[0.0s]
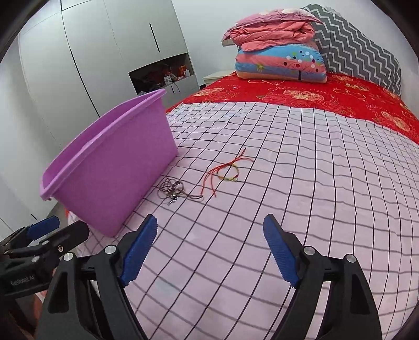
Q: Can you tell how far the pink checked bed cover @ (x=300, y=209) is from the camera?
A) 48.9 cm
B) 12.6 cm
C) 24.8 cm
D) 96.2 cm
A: C)
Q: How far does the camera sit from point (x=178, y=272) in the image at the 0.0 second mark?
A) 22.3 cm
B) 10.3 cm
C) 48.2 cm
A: A)
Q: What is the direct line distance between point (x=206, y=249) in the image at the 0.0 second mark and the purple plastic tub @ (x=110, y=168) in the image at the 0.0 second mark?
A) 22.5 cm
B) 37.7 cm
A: A)
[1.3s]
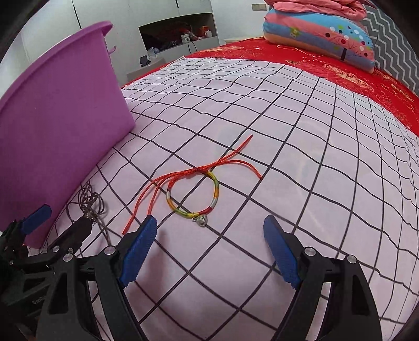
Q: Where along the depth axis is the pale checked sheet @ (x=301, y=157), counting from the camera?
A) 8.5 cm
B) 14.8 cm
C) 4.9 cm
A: B)
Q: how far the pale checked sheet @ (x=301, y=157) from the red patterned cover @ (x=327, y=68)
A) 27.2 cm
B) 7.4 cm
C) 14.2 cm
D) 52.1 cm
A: D)
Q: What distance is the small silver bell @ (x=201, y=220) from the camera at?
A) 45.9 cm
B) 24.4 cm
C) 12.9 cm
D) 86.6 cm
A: C)
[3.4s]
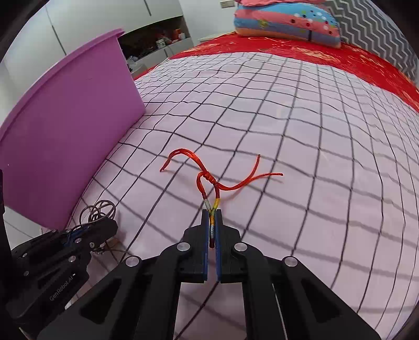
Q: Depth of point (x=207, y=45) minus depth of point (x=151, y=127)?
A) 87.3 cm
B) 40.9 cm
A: B)
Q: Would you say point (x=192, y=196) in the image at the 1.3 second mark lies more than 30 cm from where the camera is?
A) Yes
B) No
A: B)
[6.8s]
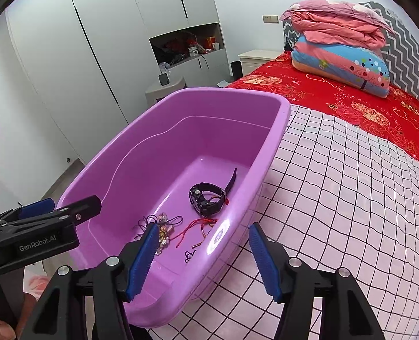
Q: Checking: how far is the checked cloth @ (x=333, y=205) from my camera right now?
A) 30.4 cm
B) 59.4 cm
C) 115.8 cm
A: A)
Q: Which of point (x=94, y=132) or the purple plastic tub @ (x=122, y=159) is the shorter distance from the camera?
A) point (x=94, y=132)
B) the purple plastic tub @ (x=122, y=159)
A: B)
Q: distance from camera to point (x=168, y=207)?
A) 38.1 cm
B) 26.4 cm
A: A)
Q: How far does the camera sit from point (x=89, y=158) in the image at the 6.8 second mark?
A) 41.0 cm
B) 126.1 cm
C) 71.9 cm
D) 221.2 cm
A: B)
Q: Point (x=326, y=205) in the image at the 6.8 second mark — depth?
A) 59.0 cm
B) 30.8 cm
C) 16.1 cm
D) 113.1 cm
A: B)
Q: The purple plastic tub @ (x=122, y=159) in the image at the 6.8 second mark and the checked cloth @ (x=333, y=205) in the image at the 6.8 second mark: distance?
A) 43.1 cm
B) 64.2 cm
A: A)
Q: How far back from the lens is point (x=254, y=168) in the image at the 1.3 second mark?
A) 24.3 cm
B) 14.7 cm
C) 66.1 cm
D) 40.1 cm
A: B)
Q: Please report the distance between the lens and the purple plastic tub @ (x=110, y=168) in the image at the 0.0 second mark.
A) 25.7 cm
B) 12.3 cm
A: A)
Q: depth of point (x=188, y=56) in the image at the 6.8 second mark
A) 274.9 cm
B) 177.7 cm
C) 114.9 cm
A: B)
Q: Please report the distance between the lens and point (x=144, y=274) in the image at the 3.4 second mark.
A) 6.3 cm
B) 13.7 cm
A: A)
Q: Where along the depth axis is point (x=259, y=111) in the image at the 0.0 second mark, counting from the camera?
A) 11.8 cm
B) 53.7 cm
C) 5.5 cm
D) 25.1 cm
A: B)
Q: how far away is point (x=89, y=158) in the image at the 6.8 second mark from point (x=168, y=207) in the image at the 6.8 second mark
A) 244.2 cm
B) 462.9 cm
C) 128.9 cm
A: C)
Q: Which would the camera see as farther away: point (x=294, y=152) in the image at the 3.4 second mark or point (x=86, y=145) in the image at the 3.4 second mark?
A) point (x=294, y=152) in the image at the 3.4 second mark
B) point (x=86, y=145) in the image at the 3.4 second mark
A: B)
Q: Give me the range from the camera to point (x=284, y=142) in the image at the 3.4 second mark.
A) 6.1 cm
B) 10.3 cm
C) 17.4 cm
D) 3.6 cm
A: C)
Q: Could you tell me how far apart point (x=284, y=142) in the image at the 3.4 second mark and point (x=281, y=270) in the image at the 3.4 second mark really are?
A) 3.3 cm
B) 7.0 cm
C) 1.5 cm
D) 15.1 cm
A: D)
